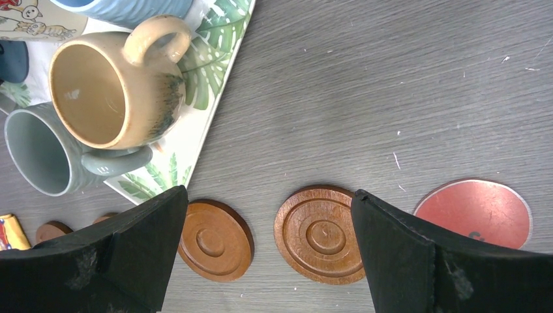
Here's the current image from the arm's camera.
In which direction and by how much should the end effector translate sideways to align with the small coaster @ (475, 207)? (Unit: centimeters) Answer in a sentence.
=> Compared with the fingertips, the small coaster @ (475, 207) sits off to the side by 17.4 centimeters right.
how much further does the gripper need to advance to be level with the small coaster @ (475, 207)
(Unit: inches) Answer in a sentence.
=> Along the tool axis, the small coaster @ (475, 207) sits beyond the tool tip by 1.5 inches.
